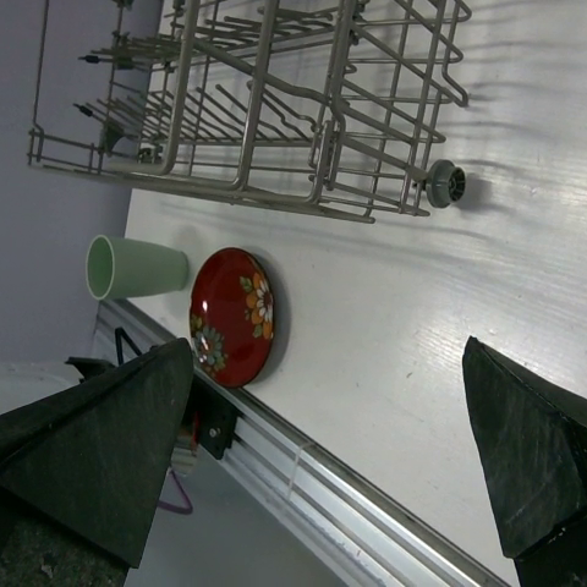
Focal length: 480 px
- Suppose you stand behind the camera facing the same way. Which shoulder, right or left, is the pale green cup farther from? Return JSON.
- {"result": "right"}
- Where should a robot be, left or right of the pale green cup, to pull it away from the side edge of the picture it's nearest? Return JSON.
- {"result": "right"}
